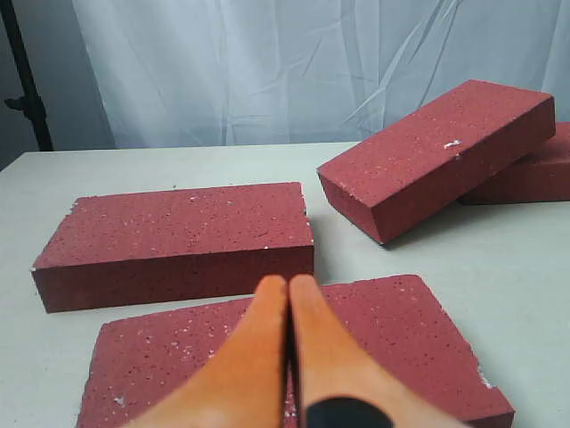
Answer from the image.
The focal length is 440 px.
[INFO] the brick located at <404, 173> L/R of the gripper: Right
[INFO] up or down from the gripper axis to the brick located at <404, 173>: Down
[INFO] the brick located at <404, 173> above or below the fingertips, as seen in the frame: Above
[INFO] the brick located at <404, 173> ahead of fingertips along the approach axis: 0.322 m
